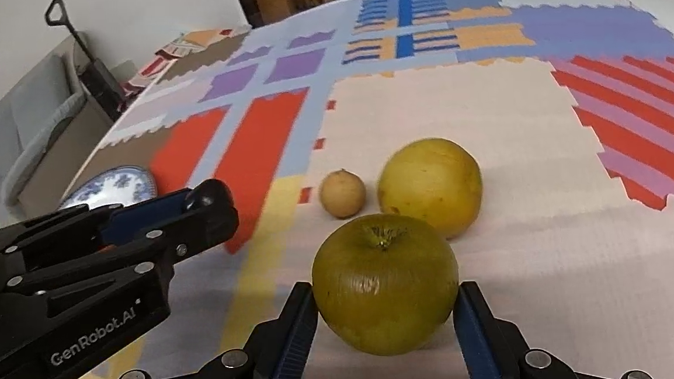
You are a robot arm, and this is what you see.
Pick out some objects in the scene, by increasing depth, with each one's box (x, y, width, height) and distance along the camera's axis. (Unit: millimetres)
- yellow round fruit: [312, 214, 146, 142], 101 mm
- yellow round fruit: [377, 138, 105, 101], 152 mm
- yellow round fruit: [319, 169, 47, 49], 188 mm

